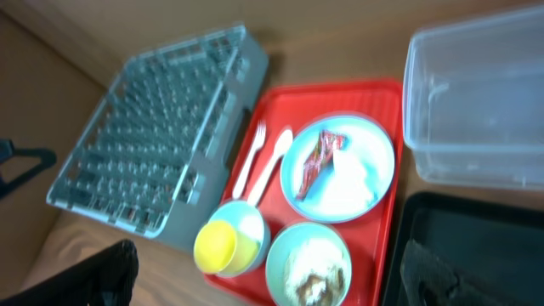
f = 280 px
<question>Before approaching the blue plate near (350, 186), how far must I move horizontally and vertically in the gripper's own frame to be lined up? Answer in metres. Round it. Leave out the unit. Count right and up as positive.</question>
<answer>[+0.12, -0.16]</answer>
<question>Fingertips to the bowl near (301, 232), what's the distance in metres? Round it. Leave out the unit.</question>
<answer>0.32</answer>
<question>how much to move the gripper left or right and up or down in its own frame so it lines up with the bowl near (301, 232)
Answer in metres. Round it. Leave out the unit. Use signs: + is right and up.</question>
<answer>[+0.05, -0.20]</answer>
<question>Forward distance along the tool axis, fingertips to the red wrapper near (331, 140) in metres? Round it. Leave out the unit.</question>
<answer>0.37</answer>
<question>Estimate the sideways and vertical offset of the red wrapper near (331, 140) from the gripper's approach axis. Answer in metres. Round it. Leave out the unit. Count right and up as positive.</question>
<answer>[+0.10, -0.11]</answer>
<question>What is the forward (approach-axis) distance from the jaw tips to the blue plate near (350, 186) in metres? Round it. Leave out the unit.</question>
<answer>0.30</answer>
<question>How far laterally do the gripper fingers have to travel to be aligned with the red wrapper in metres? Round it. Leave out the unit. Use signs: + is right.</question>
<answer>+0.10</answer>
